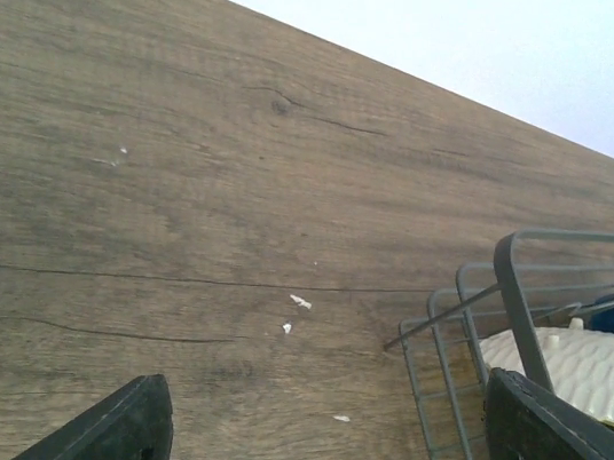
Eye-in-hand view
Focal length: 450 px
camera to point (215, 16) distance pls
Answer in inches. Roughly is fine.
13 in
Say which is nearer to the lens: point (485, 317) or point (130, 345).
point (130, 345)
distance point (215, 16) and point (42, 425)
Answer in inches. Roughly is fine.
11 in
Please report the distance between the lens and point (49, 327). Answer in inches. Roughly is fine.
8 in
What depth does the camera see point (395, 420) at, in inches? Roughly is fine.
11 in
